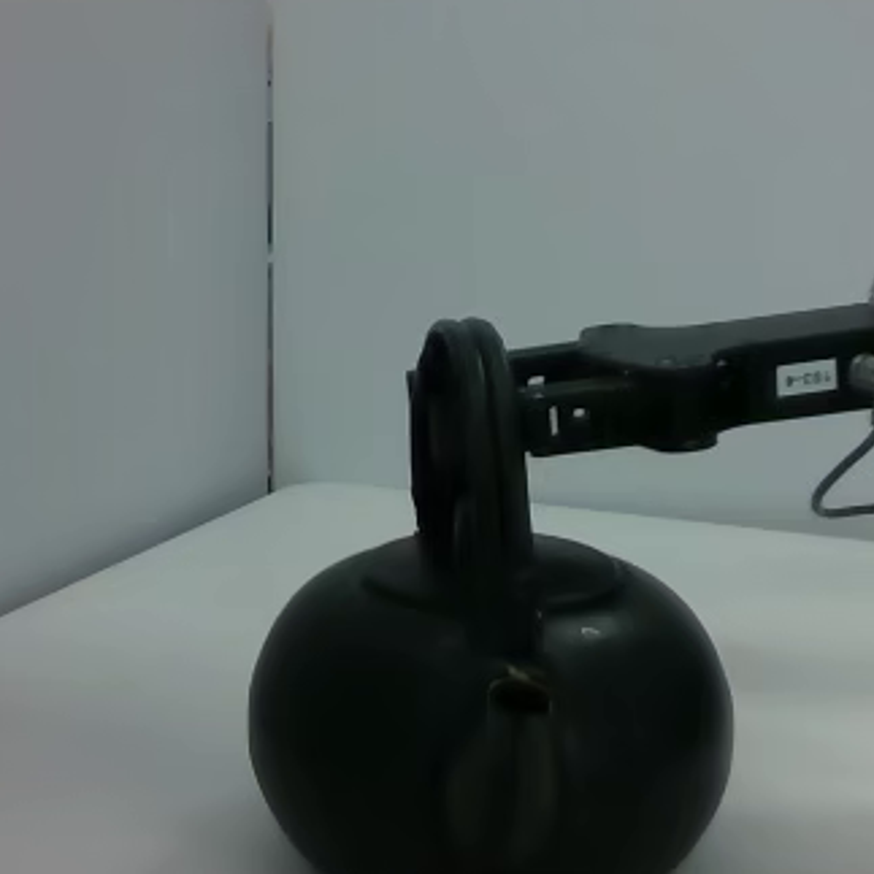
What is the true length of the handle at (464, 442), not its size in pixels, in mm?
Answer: 77 mm
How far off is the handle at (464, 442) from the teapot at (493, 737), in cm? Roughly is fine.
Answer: 7 cm
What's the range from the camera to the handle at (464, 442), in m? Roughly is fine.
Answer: 0.42 m
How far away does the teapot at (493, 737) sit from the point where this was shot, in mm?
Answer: 402 mm
